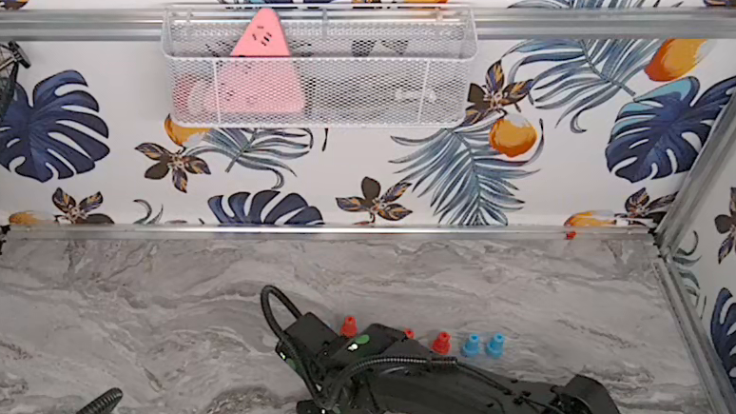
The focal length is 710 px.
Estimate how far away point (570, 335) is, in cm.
110.8
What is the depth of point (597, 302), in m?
1.147
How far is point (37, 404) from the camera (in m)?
1.029
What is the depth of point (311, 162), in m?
1.166
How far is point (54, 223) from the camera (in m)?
1.286
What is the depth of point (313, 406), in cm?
87.7
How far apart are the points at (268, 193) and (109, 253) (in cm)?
29.2
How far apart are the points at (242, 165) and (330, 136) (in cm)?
15.6
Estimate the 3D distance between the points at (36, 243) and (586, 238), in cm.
96.6
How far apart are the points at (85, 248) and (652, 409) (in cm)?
93.3
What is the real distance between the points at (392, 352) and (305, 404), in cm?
21.5
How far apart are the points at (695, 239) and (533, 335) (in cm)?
36.0
